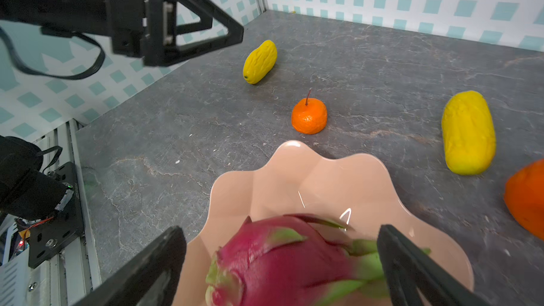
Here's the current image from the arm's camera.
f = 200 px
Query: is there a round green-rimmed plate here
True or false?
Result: false
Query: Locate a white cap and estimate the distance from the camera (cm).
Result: not visible
Query: Fingertips: closer than 20 centimetres to the peach fruit bowl located at 294,150? True or false?
Result: true
Query: Point to a magenta dragon fruit, then give the depth in cm.
Result: 279,261, 15.5 centimetres
